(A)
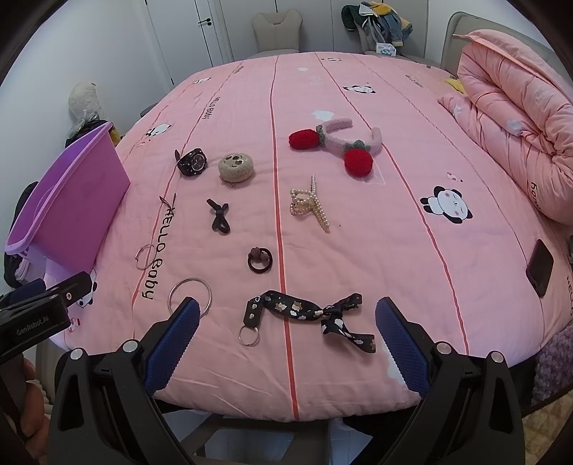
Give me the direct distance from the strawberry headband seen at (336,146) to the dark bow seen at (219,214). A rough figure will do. 0.27 meters.
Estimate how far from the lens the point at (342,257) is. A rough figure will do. 0.31 meters.
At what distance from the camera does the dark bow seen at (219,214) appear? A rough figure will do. 0.36 meters.
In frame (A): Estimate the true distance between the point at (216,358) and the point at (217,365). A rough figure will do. 0.01 meters.
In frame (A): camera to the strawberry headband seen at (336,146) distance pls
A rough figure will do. 0.41 meters.
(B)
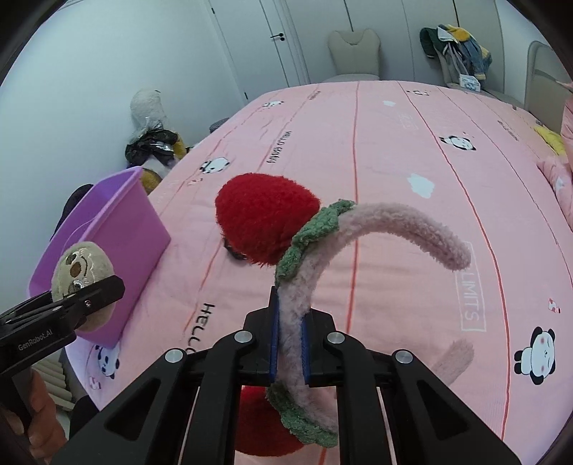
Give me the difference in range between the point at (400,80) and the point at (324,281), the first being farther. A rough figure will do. 1.07 meters.
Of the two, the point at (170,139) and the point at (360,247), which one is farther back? The point at (170,139).
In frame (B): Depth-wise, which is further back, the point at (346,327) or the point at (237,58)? The point at (237,58).
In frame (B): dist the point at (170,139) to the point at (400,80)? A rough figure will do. 2.06 meters.
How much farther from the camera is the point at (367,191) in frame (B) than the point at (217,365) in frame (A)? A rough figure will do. 0.17 meters.
